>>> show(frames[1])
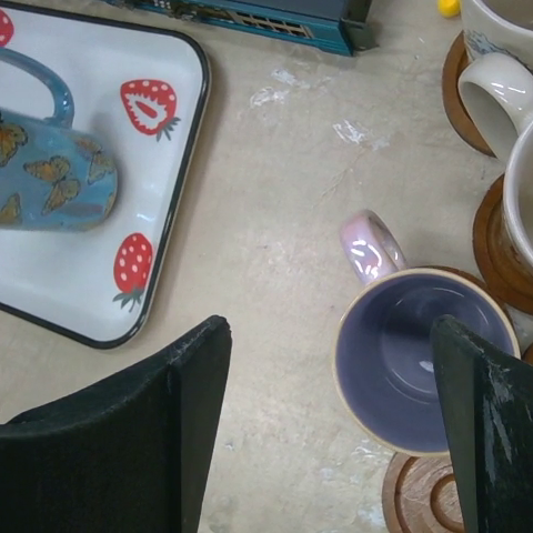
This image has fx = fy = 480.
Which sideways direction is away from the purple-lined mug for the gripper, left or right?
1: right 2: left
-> 2
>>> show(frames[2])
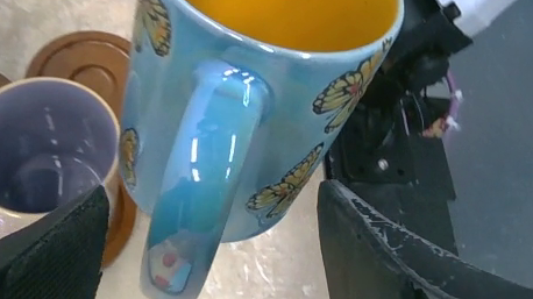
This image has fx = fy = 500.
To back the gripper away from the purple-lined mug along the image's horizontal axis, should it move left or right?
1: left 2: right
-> 2
